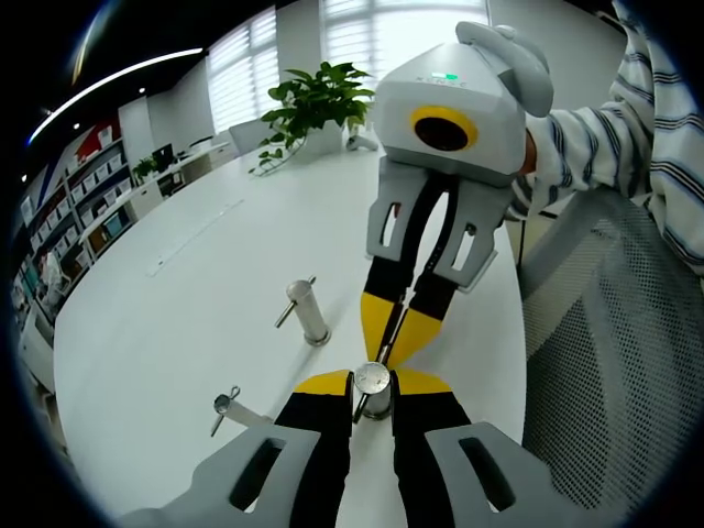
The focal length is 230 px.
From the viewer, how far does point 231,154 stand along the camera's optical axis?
251.8 centimetres

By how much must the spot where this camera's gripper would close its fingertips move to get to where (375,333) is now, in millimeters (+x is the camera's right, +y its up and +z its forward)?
(1, 20, 20)

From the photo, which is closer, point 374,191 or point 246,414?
point 246,414

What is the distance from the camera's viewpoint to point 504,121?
6.3 cm

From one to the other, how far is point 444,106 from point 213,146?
354.9 centimetres

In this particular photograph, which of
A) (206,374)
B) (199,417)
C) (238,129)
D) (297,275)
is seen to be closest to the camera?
(199,417)

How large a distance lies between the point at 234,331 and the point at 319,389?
18.0 centimetres

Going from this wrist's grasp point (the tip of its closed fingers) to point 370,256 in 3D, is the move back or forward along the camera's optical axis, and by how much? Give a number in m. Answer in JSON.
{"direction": "forward", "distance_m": 0.024}

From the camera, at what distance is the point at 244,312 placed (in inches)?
9.26

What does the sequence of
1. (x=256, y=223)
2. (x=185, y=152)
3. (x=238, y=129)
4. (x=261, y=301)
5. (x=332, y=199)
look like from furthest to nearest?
1. (x=185, y=152)
2. (x=238, y=129)
3. (x=332, y=199)
4. (x=256, y=223)
5. (x=261, y=301)

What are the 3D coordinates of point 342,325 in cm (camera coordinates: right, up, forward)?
(-2.4, -5.4, 22.1)

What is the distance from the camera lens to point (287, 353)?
197 mm

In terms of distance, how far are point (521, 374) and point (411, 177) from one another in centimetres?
19.1

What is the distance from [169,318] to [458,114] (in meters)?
0.362

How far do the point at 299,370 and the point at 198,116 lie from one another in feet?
16.663

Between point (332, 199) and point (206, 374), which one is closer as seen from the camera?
point (206, 374)

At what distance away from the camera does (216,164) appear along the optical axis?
7.681 ft

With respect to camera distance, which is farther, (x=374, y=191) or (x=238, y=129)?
(x=238, y=129)

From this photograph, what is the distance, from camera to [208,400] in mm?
153

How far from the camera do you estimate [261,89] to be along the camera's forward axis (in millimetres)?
2244

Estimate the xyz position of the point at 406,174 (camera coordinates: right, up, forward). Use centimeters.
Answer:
(2.2, 5.5, 12.6)

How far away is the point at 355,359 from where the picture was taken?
193mm

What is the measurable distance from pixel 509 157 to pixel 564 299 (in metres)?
0.217

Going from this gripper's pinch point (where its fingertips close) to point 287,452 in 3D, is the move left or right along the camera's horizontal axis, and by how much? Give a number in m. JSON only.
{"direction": "left", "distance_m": 0.025}

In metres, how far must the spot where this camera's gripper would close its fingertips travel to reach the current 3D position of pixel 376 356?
0.021

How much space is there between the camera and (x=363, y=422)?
0.490 feet

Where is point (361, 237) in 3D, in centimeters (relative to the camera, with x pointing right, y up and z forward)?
(-0.9, 4.6, 33.2)
